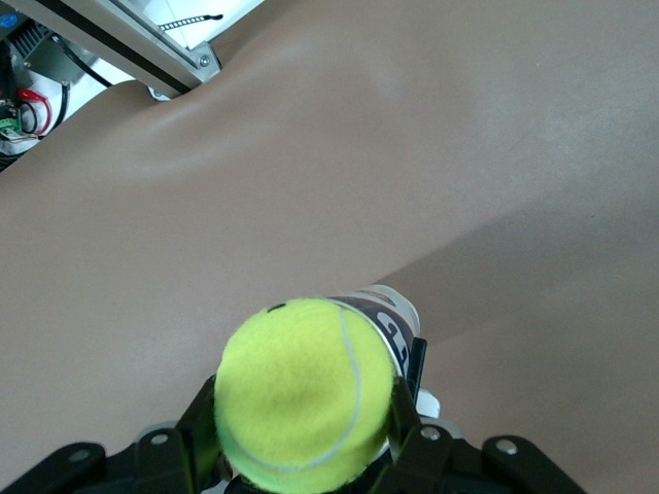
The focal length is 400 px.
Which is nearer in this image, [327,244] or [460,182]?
[460,182]

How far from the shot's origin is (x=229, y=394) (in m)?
0.130

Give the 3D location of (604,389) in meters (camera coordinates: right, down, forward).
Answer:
(0.233, 0.120, 0.336)

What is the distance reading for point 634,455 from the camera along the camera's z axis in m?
0.332

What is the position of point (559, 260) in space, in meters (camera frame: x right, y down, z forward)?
(0.198, 0.011, 0.343)

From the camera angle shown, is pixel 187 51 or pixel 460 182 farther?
pixel 187 51

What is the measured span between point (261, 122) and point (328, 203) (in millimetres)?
106

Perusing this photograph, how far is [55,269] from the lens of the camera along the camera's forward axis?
446 mm

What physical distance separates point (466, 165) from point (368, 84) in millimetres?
119

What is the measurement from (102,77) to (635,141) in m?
0.524

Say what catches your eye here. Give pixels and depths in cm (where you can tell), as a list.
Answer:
- ball (306, 393): 12.4 cm
- can (389, 314)

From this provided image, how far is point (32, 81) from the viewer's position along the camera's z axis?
1.508 ft

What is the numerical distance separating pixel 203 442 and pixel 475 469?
81 mm

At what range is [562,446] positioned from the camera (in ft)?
1.124

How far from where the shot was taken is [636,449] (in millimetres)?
331

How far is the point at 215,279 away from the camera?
40.7cm

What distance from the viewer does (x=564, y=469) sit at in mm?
342

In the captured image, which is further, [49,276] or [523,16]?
[49,276]
